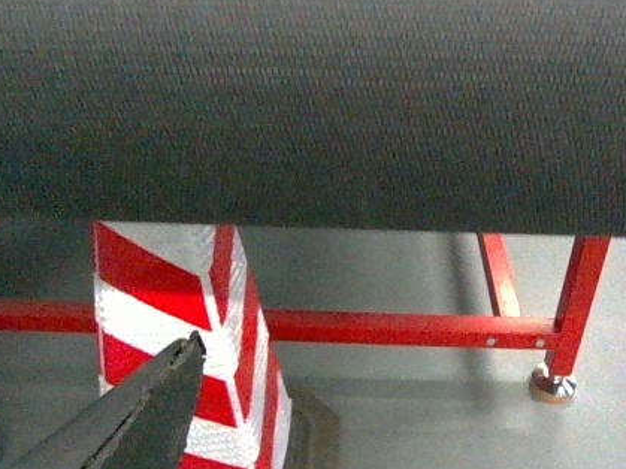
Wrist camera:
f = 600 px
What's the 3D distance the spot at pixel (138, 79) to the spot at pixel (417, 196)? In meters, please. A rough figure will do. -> about 0.08 meters
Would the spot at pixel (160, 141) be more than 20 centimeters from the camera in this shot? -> no
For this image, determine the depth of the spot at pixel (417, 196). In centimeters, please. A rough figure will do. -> about 15 centimeters
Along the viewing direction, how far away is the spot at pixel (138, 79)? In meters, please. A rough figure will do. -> about 0.15 meters
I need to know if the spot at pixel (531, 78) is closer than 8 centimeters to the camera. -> no
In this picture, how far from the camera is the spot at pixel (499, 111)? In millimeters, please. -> about 144 millimeters
